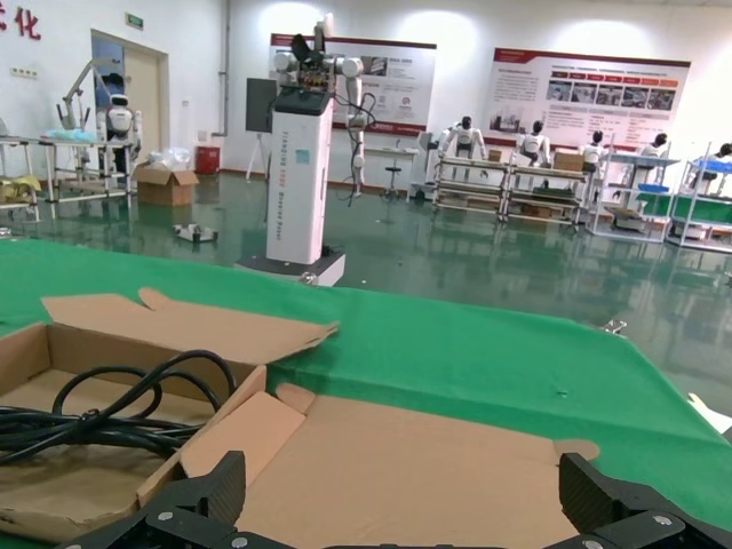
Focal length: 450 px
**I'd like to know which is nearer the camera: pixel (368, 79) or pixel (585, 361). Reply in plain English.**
When pixel (368, 79) and pixel (585, 361) are compared by distance to the camera, the closer is pixel (585, 361).

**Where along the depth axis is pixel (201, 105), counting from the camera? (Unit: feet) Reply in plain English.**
The estimated depth of pixel (201, 105) from the camera is 22.1 ft.

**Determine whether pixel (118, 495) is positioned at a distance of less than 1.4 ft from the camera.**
Yes

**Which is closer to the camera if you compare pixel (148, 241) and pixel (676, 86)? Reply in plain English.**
Looking at pixel (148, 241) and pixel (676, 86), what sits nearer the lens is pixel (148, 241).

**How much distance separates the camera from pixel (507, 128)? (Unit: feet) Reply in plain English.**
The distance between the lens and pixel (507, 128) is 20.9 ft.

